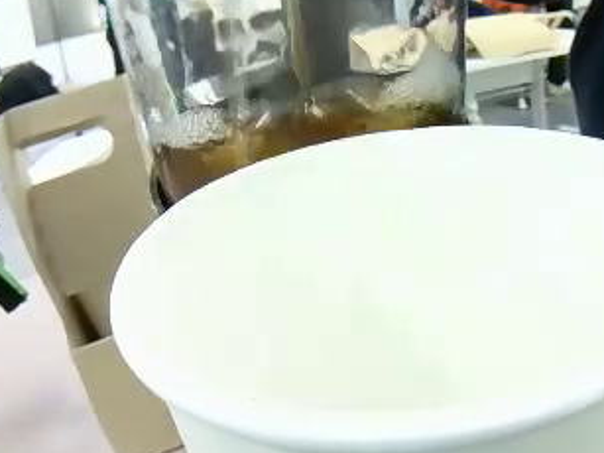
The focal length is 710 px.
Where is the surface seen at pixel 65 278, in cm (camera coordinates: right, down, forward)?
(-16.7, 3.5, 48.7)

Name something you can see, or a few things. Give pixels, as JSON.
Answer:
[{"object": "dark brown drink", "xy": [298, 129]}, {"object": "cup", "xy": [418, 357]}]

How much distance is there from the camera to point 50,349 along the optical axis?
0.616 metres

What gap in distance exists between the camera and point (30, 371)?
0.585m

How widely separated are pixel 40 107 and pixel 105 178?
0.069 m

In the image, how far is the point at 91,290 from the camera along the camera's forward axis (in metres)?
0.506

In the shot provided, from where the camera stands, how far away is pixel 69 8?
5.934 m

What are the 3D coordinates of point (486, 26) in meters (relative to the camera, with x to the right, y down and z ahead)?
(0.455, -0.509, 1.723)

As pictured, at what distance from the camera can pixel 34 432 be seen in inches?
19.49

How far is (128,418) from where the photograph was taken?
42.9 centimetres

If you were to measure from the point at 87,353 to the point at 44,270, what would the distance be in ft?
0.262

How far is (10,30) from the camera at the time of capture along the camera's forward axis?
5.778 meters

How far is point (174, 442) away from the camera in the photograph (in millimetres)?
447
